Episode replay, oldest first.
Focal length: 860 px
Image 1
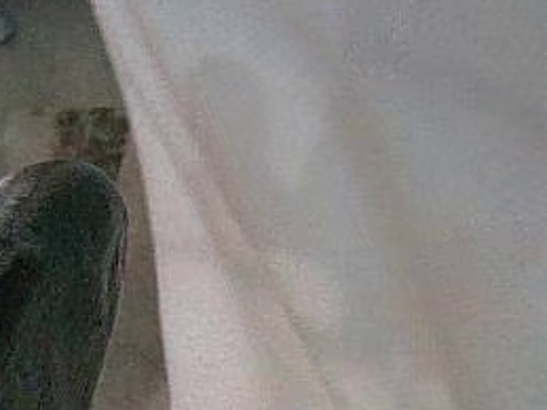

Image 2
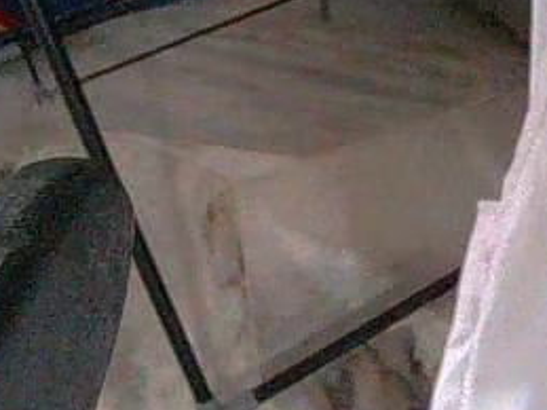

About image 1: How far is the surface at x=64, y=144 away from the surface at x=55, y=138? Roughly 0.019 m in a straight line.
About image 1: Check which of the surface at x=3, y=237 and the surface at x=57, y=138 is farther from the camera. That's the surface at x=57, y=138.
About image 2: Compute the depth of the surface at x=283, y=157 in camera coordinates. The depth is 1.092 m.
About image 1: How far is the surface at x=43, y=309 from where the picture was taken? About 0.075 m.
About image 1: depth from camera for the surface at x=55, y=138 The surface at x=55, y=138 sits about 1.100 m away.
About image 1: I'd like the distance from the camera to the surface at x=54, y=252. Around 0.079 m.
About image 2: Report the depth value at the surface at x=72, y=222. 0.084 m or so.
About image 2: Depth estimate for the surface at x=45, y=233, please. Its depth is about 0.079 m.
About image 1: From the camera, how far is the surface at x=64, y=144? Roughly 1.090 m from the viewpoint.
